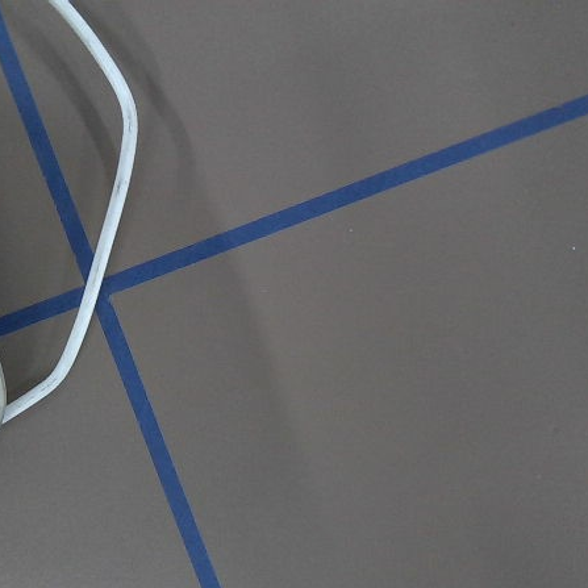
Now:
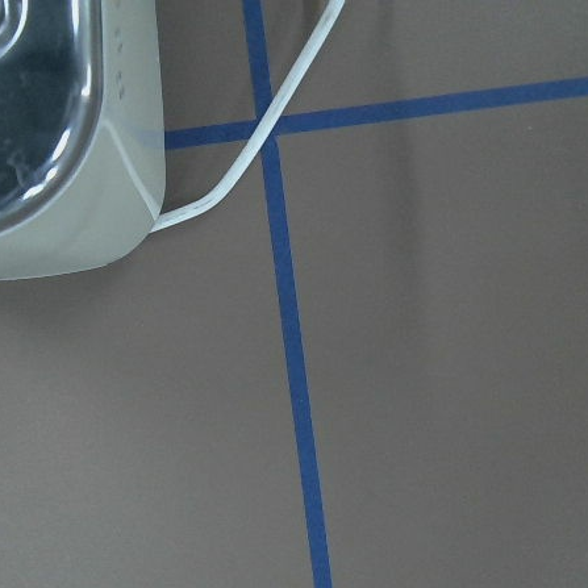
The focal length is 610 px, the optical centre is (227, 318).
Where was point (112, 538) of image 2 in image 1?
out of view
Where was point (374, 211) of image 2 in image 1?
[220, 345]
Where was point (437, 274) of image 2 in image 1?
[296, 391]
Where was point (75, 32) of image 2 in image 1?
out of view
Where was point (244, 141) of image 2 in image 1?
[76, 311]
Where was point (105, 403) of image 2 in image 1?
out of view
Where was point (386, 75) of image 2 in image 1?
[199, 213]
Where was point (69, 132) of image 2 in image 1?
out of view
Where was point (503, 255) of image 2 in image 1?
[355, 358]
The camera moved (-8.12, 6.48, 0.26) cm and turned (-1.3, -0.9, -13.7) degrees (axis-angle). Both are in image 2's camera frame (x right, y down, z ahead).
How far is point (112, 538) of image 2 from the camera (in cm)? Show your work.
Match in image 1: out of view, so can't triangulate
Depth by eye ≈ 34.2 cm
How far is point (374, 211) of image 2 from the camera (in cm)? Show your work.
Match in image 1: (220, 345)
Lens distortion: small
With the camera's turn undone = (220, 345) rotated by (1.3, 0.9, 13.7) degrees = (225, 330)
Disparity in x = 225 - 374 = -149 px
Pixels from centre = 225 - 227 = -2 px
Depth = (focal length * move right - pixels from centre * move ahead) / disparity = (610 * (-8.12) - (-2) * 0.26) / (-149) = (-4953.2 - (-0.52)) / (-149) = -4952.68 / (-149) = 33.2 cm
